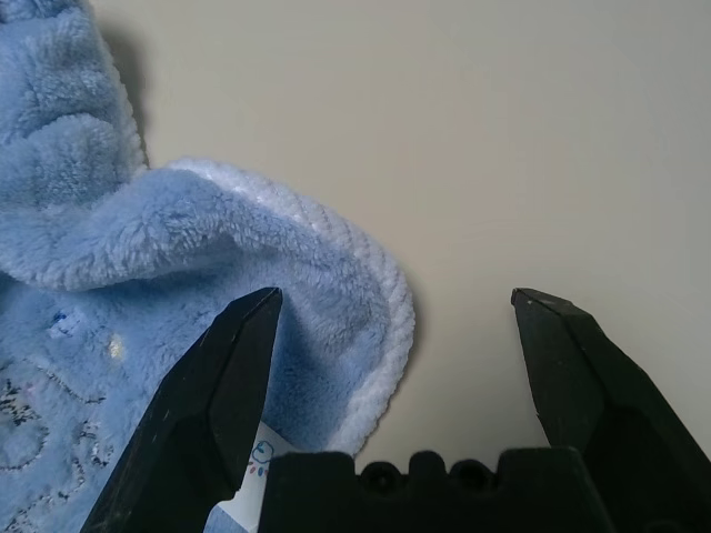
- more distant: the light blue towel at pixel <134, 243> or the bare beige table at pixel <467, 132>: the bare beige table
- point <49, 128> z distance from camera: 14.2 cm
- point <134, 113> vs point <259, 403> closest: point <259, 403>
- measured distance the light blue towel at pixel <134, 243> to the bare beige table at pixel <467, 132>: 12.2 cm
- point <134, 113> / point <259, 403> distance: 12.5 cm
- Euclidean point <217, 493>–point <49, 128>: 12.8 cm
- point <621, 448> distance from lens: 7.7 cm
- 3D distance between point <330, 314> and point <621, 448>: 8.5 cm
